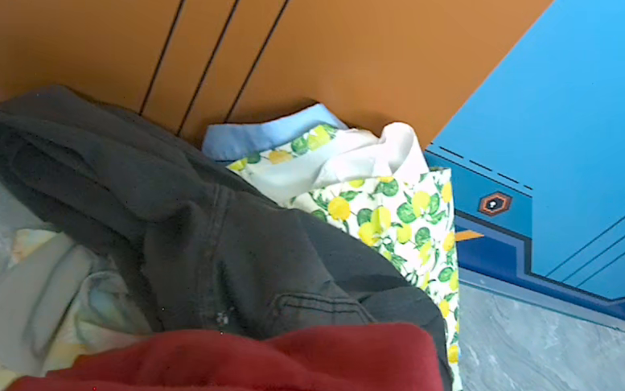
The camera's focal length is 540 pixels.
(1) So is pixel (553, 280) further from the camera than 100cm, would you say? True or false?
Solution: false
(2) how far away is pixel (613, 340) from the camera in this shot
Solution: 81cm
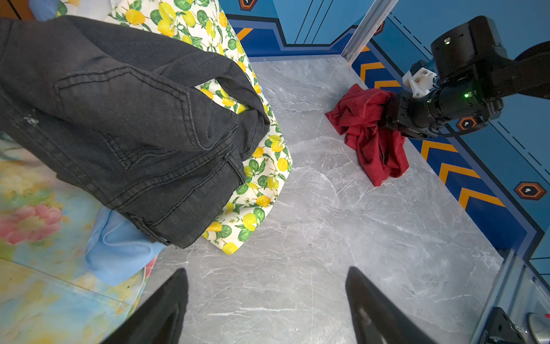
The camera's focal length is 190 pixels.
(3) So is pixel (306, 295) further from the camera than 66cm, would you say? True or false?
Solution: false
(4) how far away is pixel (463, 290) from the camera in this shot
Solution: 40cm
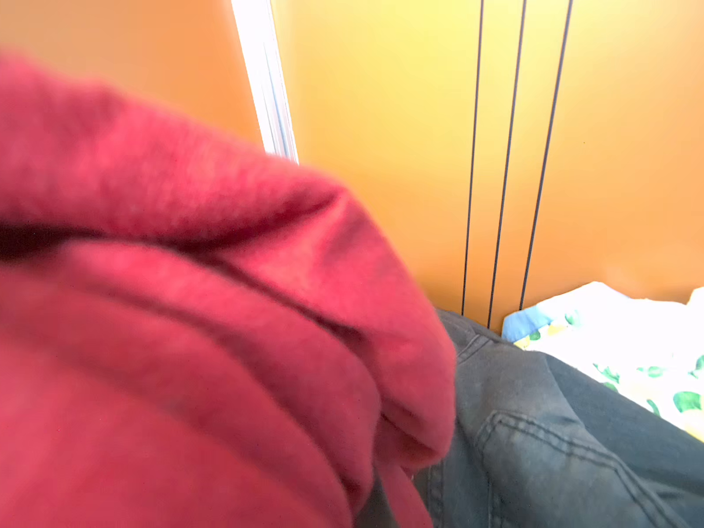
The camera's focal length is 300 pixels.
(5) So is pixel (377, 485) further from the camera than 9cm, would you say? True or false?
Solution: false
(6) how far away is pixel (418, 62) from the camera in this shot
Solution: 37cm
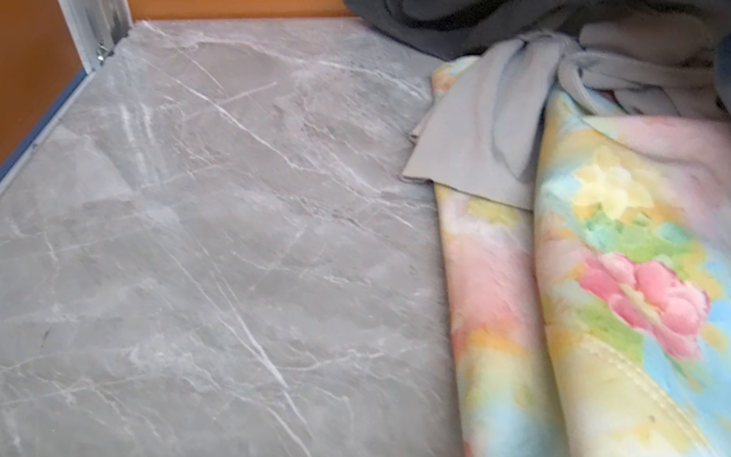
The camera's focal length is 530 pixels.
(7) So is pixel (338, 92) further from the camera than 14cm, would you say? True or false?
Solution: true
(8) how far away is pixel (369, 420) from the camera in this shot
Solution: 19cm
